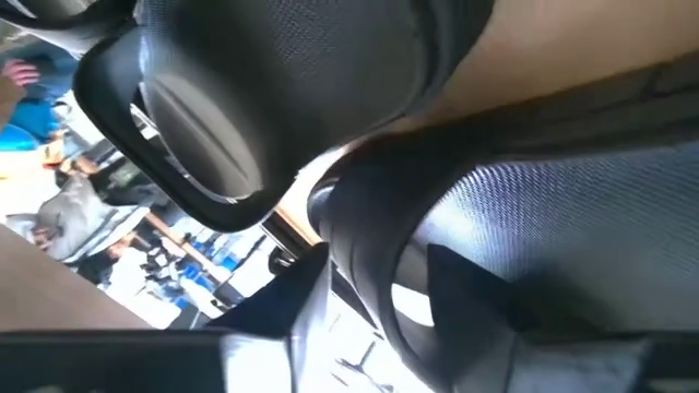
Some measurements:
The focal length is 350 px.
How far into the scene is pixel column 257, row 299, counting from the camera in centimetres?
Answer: 6.8
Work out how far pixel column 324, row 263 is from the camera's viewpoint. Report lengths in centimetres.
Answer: 8.8
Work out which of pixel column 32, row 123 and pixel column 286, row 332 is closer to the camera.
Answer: pixel column 286, row 332
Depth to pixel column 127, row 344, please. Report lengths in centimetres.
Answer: 3.4
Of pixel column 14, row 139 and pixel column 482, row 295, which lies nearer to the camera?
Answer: pixel column 482, row 295
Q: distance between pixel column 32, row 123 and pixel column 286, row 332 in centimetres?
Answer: 287.7
